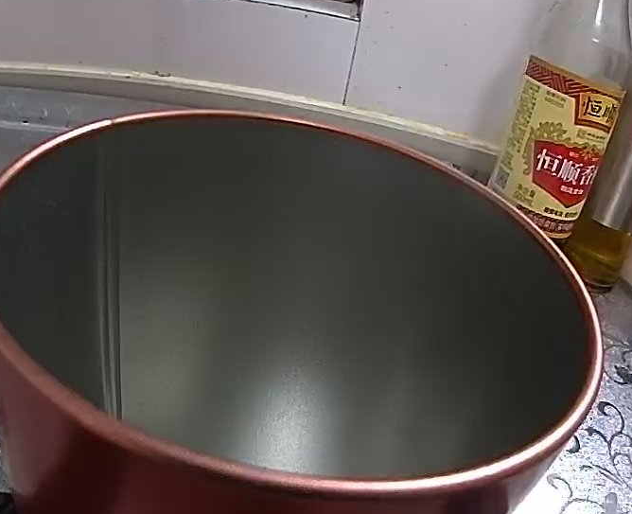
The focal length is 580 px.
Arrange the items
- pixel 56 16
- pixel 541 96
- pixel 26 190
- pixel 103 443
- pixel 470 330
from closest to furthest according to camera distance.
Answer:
pixel 103 443 → pixel 26 190 → pixel 470 330 → pixel 541 96 → pixel 56 16

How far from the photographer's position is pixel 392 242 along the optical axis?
122 mm

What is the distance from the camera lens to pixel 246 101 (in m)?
0.419

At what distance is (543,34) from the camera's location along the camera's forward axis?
12.42 inches

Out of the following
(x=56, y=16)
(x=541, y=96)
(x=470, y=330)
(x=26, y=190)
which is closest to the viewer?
(x=26, y=190)

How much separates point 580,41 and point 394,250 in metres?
0.256

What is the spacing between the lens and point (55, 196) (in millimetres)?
94

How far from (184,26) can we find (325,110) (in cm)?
12.2

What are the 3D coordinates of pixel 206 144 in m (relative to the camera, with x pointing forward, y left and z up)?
(0.114, 0.021, 0.023)

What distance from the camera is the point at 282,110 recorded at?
0.421m

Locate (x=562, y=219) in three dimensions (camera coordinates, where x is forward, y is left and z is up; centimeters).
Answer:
(34.1, -15.4, 2.7)

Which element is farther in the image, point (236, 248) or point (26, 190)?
point (236, 248)

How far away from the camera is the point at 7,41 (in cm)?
40.7

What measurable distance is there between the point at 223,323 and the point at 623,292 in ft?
1.215

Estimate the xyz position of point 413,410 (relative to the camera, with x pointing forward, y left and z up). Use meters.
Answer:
(0.124, -0.022, -0.033)

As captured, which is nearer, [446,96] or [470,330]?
[470,330]

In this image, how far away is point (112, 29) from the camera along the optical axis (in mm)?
405

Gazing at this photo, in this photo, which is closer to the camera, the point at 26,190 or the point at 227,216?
the point at 26,190

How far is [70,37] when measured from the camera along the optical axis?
1.337 ft

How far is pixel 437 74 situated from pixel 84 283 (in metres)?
0.362

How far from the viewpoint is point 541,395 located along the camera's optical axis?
0.089 m

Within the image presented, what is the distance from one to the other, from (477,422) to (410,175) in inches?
1.99

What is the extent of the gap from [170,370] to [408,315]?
0.182 ft
